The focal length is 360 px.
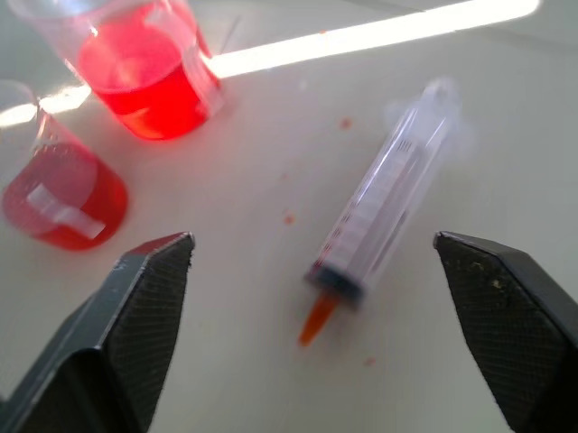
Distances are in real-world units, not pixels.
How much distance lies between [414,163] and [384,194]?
0.026 meters

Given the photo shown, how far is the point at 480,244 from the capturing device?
81 mm

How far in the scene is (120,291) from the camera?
6.4 cm

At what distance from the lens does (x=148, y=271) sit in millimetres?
71

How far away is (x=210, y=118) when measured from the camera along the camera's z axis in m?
0.286

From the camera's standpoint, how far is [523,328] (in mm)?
65

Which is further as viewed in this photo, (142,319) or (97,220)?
(97,220)

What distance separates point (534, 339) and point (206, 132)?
0.853 ft

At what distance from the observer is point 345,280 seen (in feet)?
0.571

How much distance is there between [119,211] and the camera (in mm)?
251

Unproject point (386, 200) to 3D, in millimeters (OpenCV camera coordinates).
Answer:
(54, -8, 190)

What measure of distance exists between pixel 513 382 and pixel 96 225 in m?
0.237

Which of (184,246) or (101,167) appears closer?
(184,246)

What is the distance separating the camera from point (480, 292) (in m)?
0.079

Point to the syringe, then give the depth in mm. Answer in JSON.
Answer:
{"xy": [379, 212], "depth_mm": 188}

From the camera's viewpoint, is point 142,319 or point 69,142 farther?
point 69,142

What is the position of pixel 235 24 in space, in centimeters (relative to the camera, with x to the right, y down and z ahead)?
(-4.5, -17.9, 32.9)

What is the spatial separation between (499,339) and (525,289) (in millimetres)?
14
